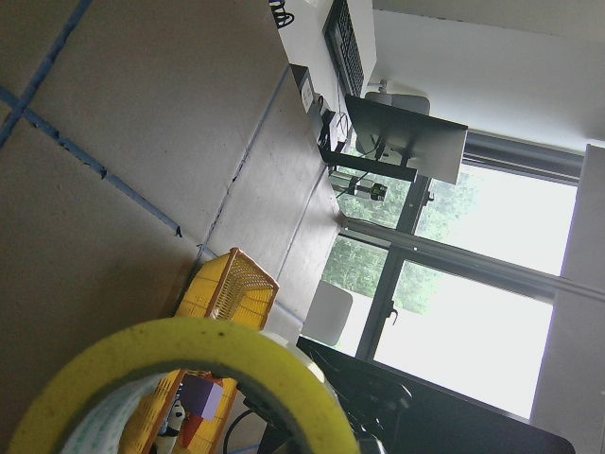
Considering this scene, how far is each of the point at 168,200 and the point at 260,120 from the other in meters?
0.245

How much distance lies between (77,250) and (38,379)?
0.454ft

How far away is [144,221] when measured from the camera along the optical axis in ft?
1.785

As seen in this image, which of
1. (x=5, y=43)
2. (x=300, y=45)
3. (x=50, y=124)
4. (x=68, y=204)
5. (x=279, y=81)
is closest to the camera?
(x=5, y=43)

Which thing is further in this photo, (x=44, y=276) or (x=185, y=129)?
(x=185, y=129)

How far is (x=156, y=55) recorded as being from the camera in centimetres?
51.1

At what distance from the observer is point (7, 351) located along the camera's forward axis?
0.414 meters

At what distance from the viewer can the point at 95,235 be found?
1.585 ft

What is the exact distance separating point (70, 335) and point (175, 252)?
0.174m

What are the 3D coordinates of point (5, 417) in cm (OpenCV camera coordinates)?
(-29.1, 18.4, 42.7)

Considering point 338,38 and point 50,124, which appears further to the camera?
point 338,38

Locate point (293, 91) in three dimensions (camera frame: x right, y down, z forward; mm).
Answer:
(-18, -262, 833)

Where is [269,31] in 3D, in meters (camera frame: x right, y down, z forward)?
(-0.054, -0.323, 0.718)

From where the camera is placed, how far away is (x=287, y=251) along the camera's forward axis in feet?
3.116

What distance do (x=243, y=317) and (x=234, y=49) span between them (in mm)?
434

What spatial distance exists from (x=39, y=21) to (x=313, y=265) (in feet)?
2.637

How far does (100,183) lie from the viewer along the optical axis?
0.475m

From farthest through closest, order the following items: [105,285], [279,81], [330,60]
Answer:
[330,60]
[279,81]
[105,285]

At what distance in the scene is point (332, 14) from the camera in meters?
1.099

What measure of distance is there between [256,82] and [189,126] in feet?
0.584

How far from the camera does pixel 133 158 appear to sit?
51.1 centimetres

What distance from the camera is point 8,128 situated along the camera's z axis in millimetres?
377

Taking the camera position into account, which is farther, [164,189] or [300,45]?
[300,45]
